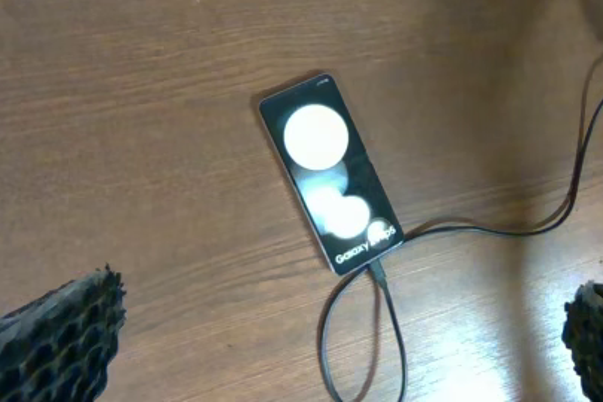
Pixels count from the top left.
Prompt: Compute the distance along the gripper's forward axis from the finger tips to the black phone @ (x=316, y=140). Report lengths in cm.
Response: 30.0 centimetres

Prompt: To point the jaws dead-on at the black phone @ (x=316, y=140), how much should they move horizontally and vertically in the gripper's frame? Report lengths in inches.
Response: Left: 1.3 inches, down: 4.5 inches

